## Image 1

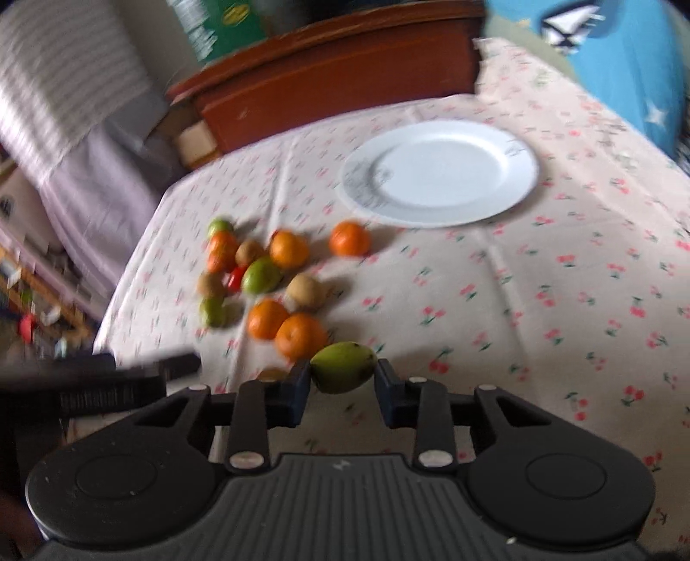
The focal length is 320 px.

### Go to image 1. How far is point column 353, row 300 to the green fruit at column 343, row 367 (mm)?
104 mm

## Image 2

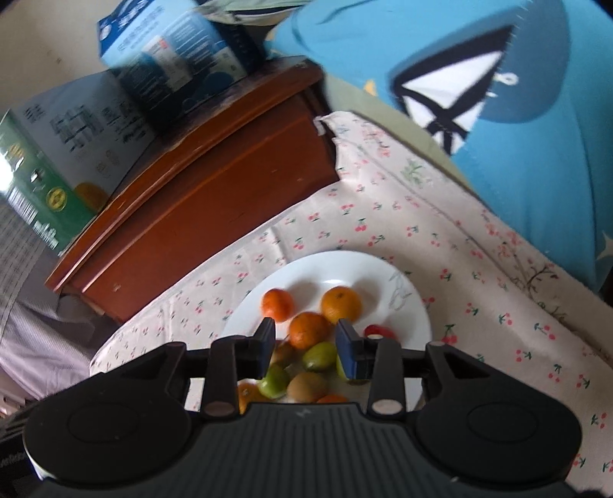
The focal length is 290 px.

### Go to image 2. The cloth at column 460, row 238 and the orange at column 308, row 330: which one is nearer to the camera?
the cloth

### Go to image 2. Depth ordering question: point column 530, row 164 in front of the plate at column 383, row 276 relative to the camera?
yep

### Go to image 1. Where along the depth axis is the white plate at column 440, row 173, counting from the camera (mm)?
301 mm

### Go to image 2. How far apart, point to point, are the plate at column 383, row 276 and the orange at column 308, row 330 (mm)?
79 mm

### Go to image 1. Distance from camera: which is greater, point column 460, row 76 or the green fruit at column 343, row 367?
point column 460, row 76

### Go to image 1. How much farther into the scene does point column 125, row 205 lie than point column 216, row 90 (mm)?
180 mm

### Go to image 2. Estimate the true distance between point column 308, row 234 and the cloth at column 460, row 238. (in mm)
186 mm

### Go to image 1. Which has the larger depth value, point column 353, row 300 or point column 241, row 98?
point column 241, row 98

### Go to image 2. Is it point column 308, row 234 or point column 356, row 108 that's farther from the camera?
point column 308, row 234

